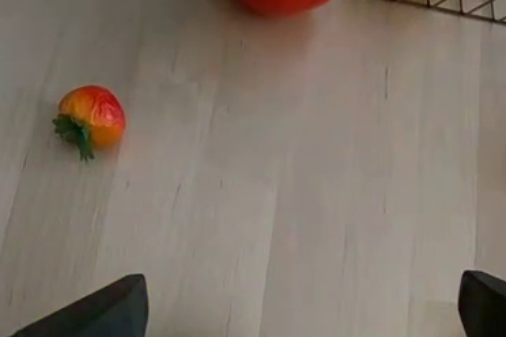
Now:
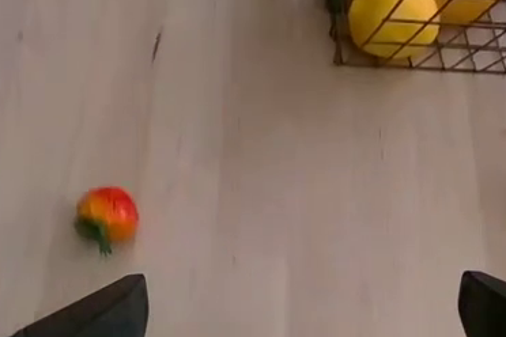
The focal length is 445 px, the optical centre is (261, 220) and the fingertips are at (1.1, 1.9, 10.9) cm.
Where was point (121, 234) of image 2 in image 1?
[106, 139]
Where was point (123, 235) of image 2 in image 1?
[107, 141]
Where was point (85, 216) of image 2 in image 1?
[67, 115]
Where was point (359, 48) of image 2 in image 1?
out of view
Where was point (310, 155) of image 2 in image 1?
[313, 86]
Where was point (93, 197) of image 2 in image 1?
[78, 96]
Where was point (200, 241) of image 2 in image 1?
[189, 160]
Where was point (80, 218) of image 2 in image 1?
[63, 116]
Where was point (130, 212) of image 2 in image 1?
[117, 118]
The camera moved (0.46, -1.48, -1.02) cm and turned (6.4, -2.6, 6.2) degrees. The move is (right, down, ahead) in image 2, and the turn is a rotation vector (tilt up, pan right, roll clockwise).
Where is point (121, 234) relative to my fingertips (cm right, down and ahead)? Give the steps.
In image 1: (106, 139)
Lens distortion: small
Without the rotation = (106, 139) rotated by (-6.4, 2.6, -6.2) degrees = (125, 206)
Shift in y = 206 - 234 = -28 px
Pixels from centre = 206 - 220 = -14 px
Depth = (focal length * move down - pixels from centre * move ahead) / shift = (445 * (-1.48) - (-14) * (-1.02)) / (-28) = (-658.6 - 14.28) / (-28) = -672.88 / (-28) = 24.0 cm
Right of the camera = (x - centre x) * depth / focal length = (121 - 261) * 24.0 / 445 = -7.6 cm
Down from the camera = (y - centre y) * depth / focal length = (234 - 220) * 24.0 / 445 = 0.8 cm
From the fingertips = (right, down, depth) - fingertips = (-7.6, 0.8, 24.0) - (1.1, 1.9, 10.9) = (-8.7, -1.1, 13.1) cm
Between the fingers? no
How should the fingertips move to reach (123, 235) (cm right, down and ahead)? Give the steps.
In image 1: (107, 141)
Lens distortion: small
Without the rotation = (107, 141) rotated by (-6.4, 2.6, -6.2) degrees = (126, 208)
Shift in y = 208 - 235 = -27 px
Pixels from centre = 208 - 220 = -12 px
Depth = (focal length * move down - pixels from centre * move ahead) / shift = (445 * (-1.48) - (-12) * (-1.02)) / (-27) = (-658.6 - 12.24) / (-27) = -670.84 / (-27) = 24.8 cm
Right of the camera = (x - centre x) * depth / focal length = (123 - 261) * 24.8 / 445 = -7.7 cm
Down from the camera = (y - centre y) * depth / focal length = (235 - 220) * 24.8 / 445 = 0.8 cm
From the fingertips = (right, down, depth) - fingertips = (-7.7, 0.8, 24.8) - (1.1, 1.9, 10.9) = (-8.8, -1.1, 13.9) cm
Between the fingers? no
